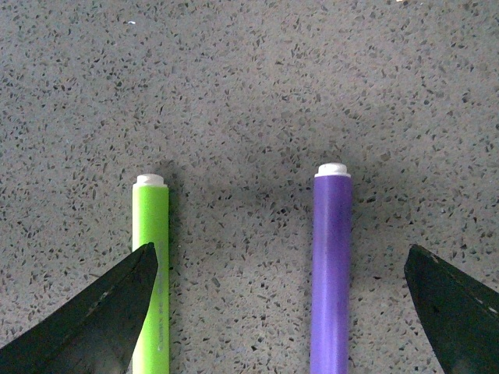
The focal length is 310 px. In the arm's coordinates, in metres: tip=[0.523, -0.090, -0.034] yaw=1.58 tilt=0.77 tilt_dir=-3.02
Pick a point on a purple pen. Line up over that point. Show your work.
Purple pen: at (331, 181)
Going straight down, the gripper lands at: (276, 260)
Gap right in the picture: about 0.022 m
Gap up in the picture: about 0.031 m
Picture right, in the arm's axes = (cos(yaw), sin(yaw)) = (cos(1.58), sin(1.58)) = (-0.009, 1.000)
Picture up, in the arm's axes = (-sin(yaw), cos(yaw)) = (-1.000, -0.009)
Move = gap right * picture right + gap up * picture up = 0.022 * (-0.009, 1.000) + 0.031 * (-1.000, -0.009) = (-0.031, 0.022) m
New position = tip + move = (0.523, -0.090) + (-0.031, 0.022) = (0.492, -0.068) m
Distance to move = sqrt((-0.031)^2 + 0.022^2) = 0.038 m
Already lined up (within 0.02 m)? 0.038 >= 0.02, so no
